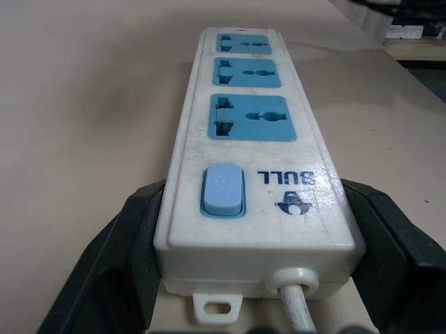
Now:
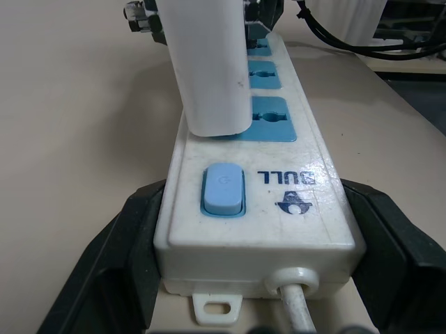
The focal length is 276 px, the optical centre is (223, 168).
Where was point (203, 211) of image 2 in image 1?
[202, 212]
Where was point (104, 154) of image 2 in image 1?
[110, 152]
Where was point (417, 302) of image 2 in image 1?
on the gripper
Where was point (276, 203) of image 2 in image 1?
[276, 204]
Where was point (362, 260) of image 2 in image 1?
on the gripper
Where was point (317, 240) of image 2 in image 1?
[317, 241]
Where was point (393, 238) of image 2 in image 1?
on the gripper
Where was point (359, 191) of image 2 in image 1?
on the gripper
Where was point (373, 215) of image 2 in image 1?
on the gripper
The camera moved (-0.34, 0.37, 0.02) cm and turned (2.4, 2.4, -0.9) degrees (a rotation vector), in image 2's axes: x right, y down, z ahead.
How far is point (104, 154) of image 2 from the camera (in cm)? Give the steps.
In image 1: (110, 152)
Lens distortion: small
With the camera's turn undone = (110, 152) rotated by (-2.4, -2.4, 0.9) degrees = (97, 162)
Parallax in y = 162 - 154 = 8 px, too small to triangulate
Estimated depth ≈ 13.6 cm
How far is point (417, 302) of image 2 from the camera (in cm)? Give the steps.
In image 1: it moves with the camera, so can't triangulate
Estimated depth ≈ 6.1 cm
